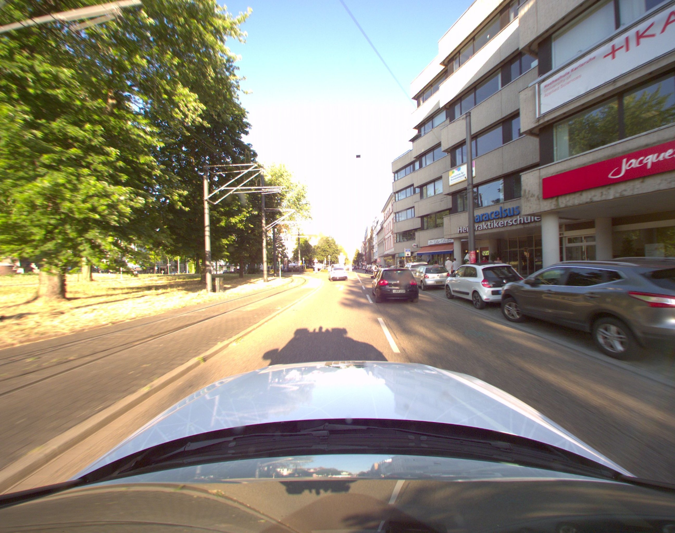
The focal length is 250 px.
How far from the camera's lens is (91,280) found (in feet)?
60.7

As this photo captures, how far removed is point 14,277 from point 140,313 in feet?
99.6

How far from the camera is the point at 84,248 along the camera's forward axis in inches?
367

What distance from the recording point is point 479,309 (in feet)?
28.3

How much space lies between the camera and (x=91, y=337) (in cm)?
579

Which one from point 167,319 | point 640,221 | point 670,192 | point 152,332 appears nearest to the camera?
point 152,332

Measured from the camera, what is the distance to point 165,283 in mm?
20476

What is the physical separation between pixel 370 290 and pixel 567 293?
10.7 m

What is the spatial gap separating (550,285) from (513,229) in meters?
14.6

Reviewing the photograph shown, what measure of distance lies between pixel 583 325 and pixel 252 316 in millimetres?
7868

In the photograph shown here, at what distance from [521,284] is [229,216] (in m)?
19.2

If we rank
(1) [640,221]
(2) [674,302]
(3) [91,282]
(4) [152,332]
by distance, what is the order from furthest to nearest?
(3) [91,282], (1) [640,221], (4) [152,332], (2) [674,302]

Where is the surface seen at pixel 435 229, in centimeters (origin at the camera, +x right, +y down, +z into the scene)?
(1106, -413, 3011)

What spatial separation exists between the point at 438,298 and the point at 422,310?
351cm

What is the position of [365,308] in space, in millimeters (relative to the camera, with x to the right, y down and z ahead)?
(835, 1536, 9086)

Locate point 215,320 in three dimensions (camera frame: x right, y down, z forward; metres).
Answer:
(-3.65, 1.58, 7.28)

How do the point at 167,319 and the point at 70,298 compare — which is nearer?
the point at 167,319

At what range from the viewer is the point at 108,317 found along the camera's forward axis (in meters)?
7.43

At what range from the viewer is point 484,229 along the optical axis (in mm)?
19084

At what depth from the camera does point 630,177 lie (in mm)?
8715

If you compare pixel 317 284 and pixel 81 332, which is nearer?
pixel 81 332

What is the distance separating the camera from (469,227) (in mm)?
17235

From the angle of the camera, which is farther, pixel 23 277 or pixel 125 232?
pixel 23 277
